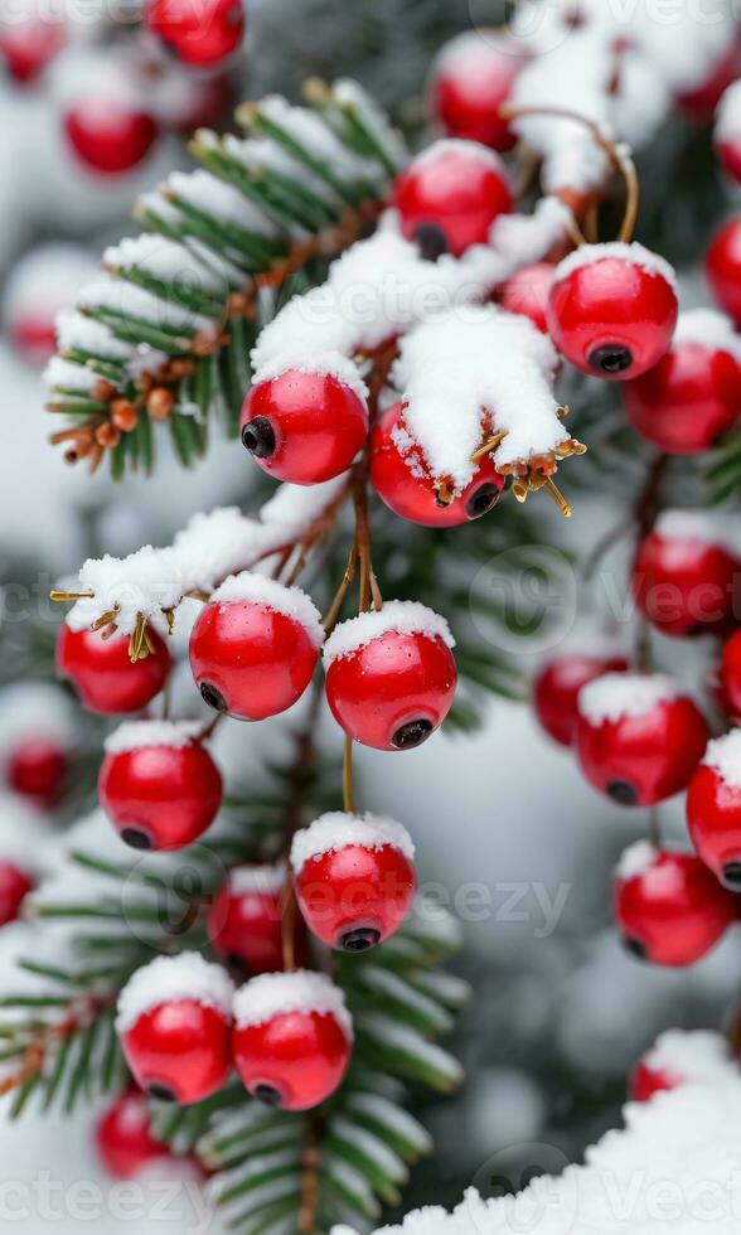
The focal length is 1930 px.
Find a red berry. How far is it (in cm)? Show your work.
Location: (391, 676)
Opposite edges: (376, 749), (406, 601)
Size in pixels = sqrt((406 - 376)^2 + (749 - 601)^2) = 151 px
Real size ≈ 1.0 cm
Depth = focal length * real size / size in pixels = 1930 * 1.0 / 151 = 12.8 cm
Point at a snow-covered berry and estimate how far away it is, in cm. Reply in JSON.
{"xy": [255, 647], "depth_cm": 13.0}
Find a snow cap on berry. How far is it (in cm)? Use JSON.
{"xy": [384, 624], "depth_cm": 13.2}
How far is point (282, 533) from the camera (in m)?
0.139
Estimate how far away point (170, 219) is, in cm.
15.7
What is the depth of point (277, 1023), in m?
0.146
